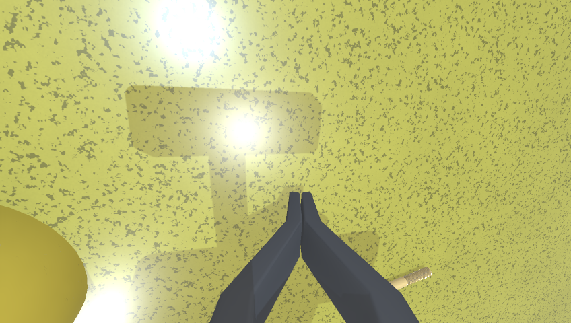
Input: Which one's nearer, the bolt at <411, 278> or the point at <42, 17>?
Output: point at <42, 17>
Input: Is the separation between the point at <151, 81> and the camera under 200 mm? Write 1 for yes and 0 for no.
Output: 1
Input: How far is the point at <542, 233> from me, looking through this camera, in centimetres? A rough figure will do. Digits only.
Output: 20
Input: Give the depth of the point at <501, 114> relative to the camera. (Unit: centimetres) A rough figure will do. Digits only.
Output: 14
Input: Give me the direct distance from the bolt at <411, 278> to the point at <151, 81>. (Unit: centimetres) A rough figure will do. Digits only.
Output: 18
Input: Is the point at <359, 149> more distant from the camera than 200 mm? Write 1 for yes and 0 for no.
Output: 0
